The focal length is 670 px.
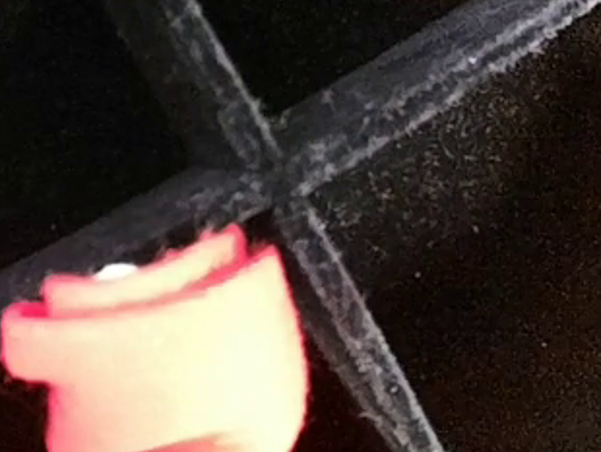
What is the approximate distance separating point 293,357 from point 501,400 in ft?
0.24

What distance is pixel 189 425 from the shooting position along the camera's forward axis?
0.08 metres

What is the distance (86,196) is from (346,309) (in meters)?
0.06

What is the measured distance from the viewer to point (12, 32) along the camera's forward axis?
0.11 meters

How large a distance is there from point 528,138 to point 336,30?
5.5 cm

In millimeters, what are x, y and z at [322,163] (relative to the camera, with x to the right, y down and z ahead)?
(3, -8, 86)

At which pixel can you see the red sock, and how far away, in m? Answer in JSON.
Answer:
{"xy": [163, 394], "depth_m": 0.078}

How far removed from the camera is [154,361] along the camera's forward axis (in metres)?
0.08

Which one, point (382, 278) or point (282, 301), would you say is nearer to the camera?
point (282, 301)

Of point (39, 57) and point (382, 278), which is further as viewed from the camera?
point (382, 278)

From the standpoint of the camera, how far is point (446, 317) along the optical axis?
6.01 inches

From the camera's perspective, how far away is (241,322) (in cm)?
7.9

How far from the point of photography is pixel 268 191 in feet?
0.27

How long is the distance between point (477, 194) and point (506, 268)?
0.02m

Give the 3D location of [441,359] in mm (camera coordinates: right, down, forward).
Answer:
(32, 31, 149)

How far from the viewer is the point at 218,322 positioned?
0.257 ft

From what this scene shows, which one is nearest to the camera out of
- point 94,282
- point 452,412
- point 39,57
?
point 94,282

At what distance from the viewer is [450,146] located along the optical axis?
0.15 meters
